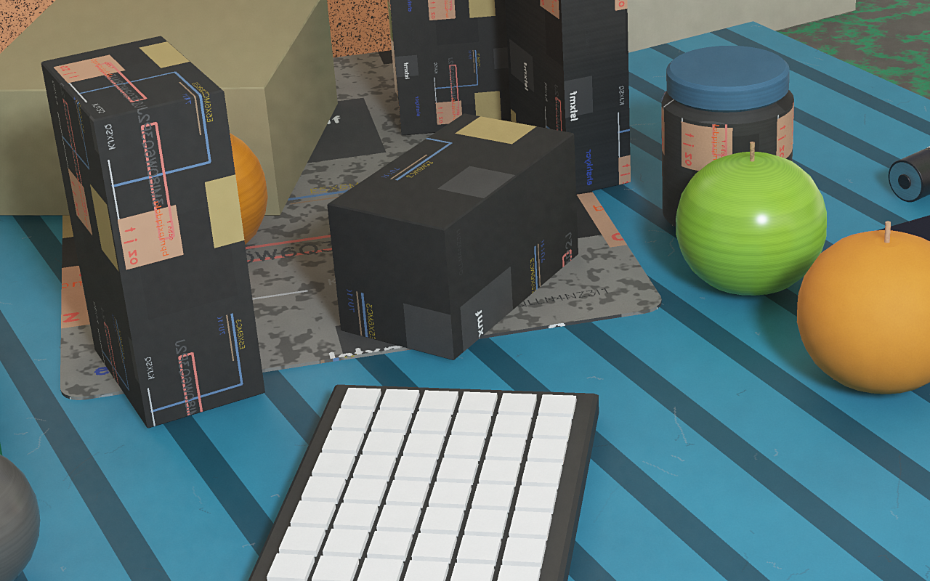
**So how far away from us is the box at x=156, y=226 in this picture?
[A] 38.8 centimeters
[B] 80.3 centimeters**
[B]

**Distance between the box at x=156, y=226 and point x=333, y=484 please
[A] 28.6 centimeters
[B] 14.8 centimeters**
[B]

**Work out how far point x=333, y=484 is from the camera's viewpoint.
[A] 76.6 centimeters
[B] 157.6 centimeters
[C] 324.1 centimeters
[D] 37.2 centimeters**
[A]

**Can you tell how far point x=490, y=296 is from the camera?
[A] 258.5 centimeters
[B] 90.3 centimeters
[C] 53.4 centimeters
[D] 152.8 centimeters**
[B]

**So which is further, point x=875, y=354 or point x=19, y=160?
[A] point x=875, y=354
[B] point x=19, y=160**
[B]

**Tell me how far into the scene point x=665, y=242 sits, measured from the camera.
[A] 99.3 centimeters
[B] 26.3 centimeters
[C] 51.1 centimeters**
[A]

